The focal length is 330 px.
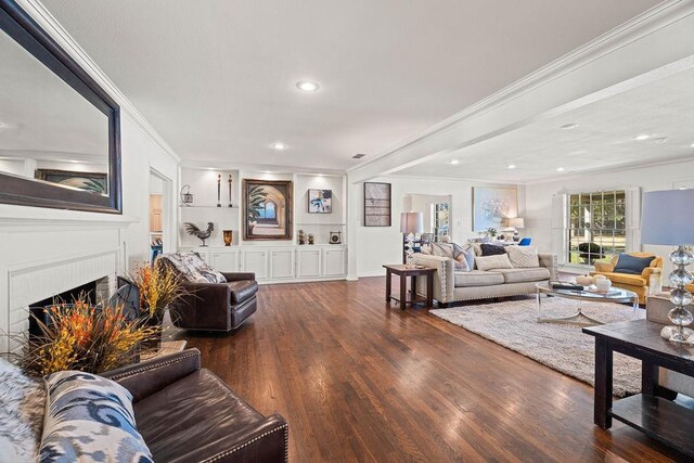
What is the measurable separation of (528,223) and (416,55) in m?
8.43

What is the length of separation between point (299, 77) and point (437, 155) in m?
2.17

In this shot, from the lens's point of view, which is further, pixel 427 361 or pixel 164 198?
pixel 164 198

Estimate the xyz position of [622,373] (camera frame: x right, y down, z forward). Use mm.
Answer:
(2164, 1114, 2609)

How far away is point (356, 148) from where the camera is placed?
511 cm

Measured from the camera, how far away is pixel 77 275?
2297 millimetres

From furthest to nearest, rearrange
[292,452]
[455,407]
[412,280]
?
[412,280] > [455,407] > [292,452]

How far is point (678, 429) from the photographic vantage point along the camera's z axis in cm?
177

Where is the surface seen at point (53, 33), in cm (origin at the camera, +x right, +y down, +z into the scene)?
(-180, -122, 204)

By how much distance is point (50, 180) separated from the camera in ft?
6.56

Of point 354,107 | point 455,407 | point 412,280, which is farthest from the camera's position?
point 412,280

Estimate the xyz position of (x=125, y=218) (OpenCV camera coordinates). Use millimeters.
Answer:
(-1926, -113, 2891)

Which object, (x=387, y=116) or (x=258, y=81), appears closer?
(x=258, y=81)

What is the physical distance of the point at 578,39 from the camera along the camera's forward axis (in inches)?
85.0

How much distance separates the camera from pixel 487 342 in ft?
11.3

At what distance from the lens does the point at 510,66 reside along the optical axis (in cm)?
252

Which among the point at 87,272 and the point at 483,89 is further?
the point at 483,89

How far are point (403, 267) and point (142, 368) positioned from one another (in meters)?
3.93

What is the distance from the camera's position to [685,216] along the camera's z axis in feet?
5.78

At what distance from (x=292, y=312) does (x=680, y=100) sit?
4888mm

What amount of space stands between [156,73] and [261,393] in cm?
262

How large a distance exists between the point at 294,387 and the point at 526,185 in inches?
363

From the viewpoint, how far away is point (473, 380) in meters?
2.60
